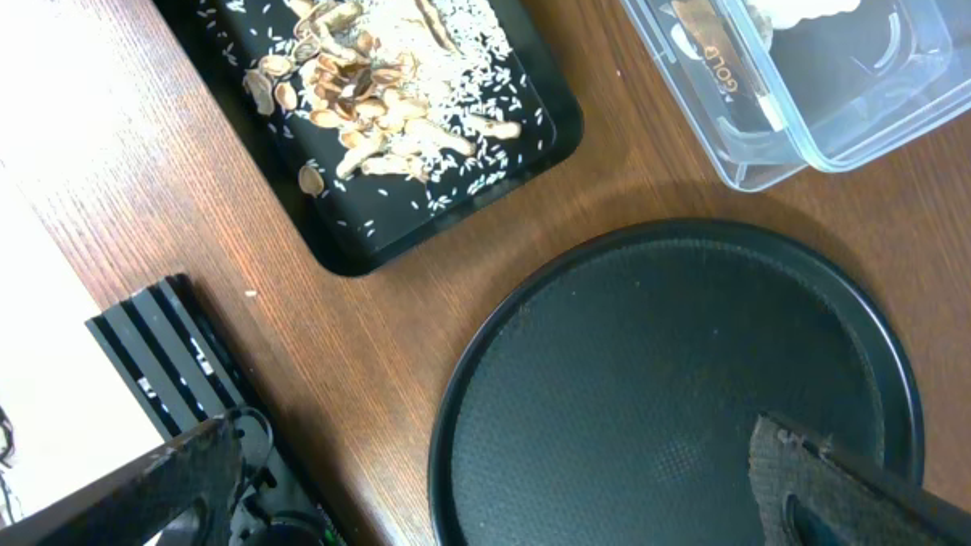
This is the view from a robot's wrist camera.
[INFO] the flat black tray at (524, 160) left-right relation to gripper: right
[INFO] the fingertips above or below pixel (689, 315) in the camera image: below
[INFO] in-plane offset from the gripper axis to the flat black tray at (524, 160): 0.016 m right / 0.026 m down
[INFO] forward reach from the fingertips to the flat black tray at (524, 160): 0.281 m
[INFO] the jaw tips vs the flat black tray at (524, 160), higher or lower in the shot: lower
